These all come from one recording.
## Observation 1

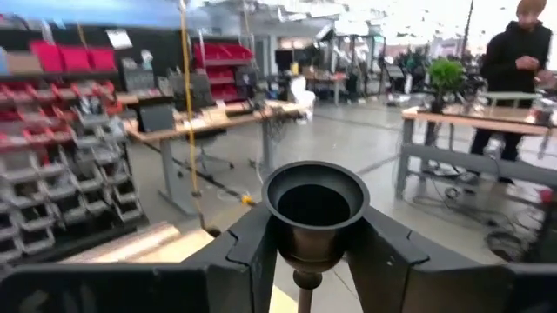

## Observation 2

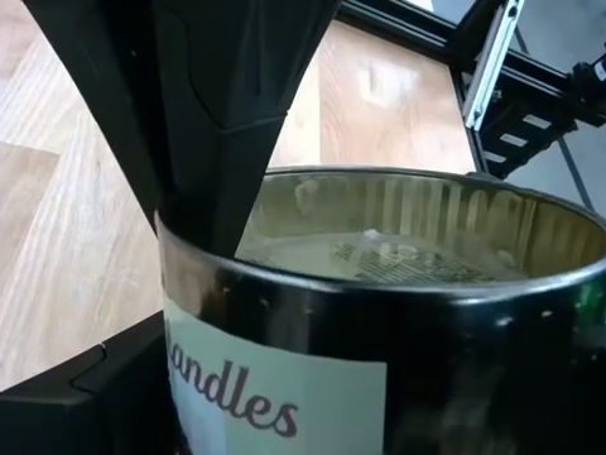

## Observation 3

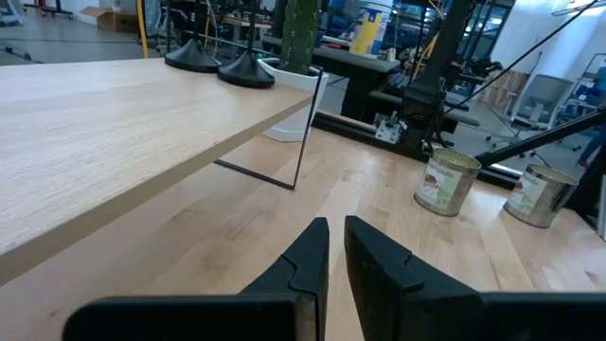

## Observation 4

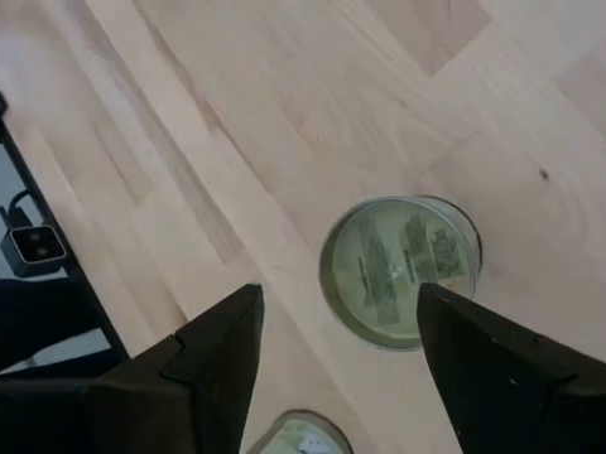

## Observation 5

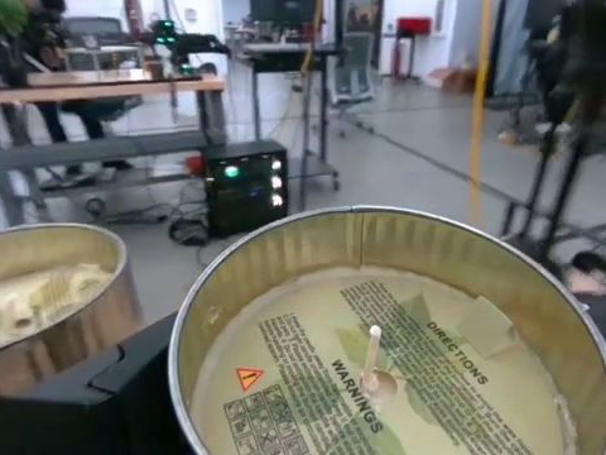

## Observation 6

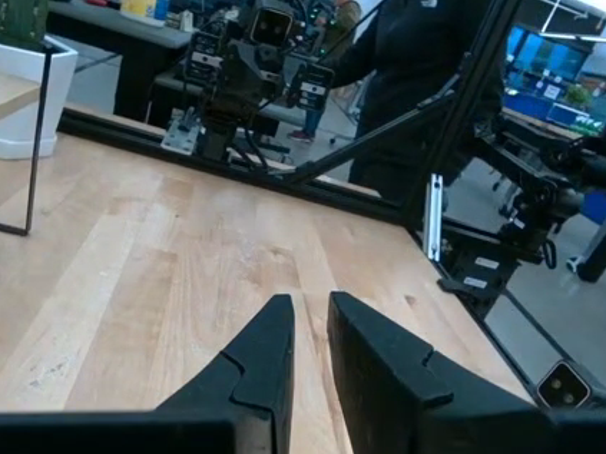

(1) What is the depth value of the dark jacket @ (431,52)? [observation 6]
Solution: 1.01 m from the camera.
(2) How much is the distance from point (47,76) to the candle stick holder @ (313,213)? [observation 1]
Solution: I'd say 2.13 m.
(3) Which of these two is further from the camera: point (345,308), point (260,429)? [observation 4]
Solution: Point (260,429) is more distant.
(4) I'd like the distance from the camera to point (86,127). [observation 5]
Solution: Close to 2.61 m.
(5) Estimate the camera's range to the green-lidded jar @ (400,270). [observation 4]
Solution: Depth: 0.21 m.
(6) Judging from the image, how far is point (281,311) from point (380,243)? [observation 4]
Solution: They're about 0.14 m apart.
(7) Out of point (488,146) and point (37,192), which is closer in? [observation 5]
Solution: Pretty sure it's point (37,192).
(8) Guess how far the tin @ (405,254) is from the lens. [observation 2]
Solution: Estimated at 0.12 m.
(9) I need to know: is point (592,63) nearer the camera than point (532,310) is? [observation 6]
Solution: no
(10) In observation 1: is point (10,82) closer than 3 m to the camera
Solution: yes
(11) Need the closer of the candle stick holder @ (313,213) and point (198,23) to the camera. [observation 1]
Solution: That would be the candle stick holder @ (313,213).
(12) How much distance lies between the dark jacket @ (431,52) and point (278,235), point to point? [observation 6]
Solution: The distance is about 0.62 m.
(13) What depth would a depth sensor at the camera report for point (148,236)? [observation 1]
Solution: Estimated at 0.52 m.
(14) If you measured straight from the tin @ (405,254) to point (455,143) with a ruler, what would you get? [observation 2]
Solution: Around 0.37 m.
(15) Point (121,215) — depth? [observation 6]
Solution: 0.52 m or so.
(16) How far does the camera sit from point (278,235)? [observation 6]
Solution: I'd say 0.62 m.
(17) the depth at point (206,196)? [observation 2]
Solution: Close to 0.07 m.
